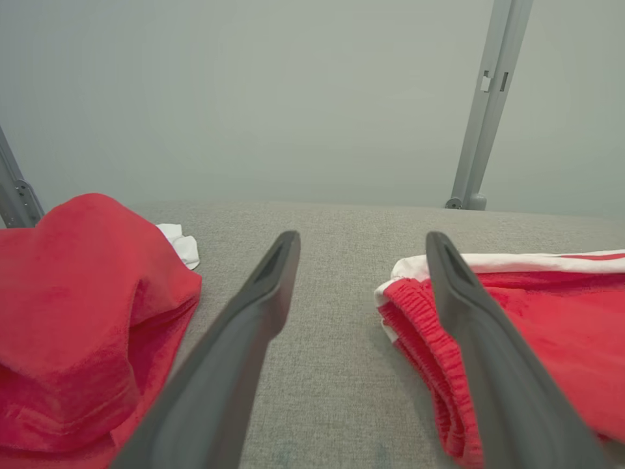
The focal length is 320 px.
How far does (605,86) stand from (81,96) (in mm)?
1010

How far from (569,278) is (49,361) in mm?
320

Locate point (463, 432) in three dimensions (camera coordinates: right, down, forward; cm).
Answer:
(7.1, 9.4, 14.3)

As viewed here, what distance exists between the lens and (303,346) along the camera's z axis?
0.699 feet

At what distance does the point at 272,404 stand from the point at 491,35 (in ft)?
2.115

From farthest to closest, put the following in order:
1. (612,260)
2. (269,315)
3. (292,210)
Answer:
1. (292,210)
2. (612,260)
3. (269,315)

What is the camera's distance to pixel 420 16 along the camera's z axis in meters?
0.504

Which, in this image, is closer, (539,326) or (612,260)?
(539,326)

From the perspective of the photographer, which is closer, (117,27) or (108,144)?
(117,27)

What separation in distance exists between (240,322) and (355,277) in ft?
0.660

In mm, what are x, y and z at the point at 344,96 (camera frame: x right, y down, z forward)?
(60, -260, 589)

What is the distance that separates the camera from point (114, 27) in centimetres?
57.0

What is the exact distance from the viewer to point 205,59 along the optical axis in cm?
58.2

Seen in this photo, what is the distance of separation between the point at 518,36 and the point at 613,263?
1.616 ft

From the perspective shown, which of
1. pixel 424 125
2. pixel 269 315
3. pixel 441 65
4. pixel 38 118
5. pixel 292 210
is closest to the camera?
pixel 269 315

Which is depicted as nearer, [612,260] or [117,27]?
[612,260]

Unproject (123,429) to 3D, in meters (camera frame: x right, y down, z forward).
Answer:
(-0.092, 0.095, 0.166)

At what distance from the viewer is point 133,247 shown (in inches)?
7.88

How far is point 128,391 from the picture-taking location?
0.557ft

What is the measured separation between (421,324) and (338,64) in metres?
0.528

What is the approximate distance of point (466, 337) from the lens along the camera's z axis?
72 mm

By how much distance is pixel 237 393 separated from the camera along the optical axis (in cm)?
6.5

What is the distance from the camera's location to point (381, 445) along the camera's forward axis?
16.2 cm
